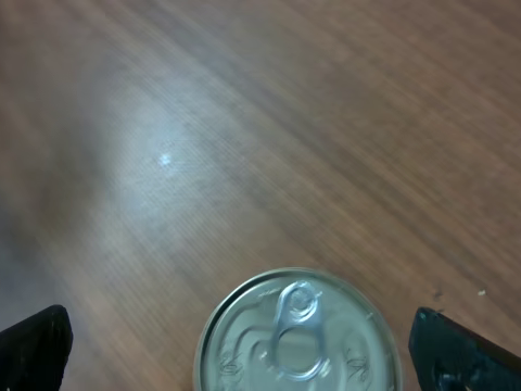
TCP correction for the silver-topped can at 295,337:
2.1 centimetres to the right; 3.5 centimetres down
depth reading for the silver-topped can at 295,337:
13.5 centimetres
